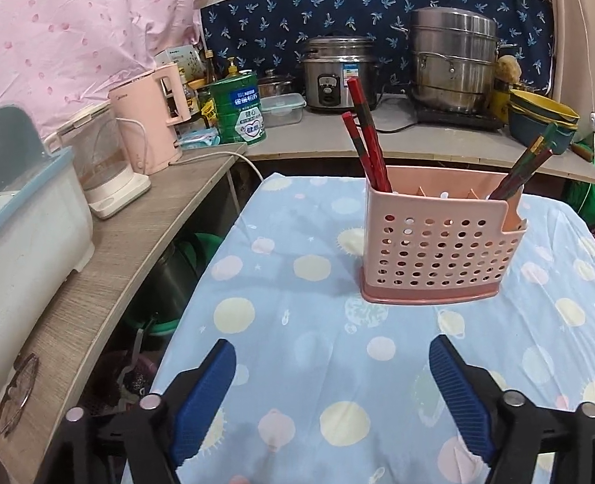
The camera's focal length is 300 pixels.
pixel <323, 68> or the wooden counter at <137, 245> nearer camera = the wooden counter at <137, 245>
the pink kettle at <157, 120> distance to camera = 60 cm
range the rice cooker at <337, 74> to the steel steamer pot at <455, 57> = 35 cm
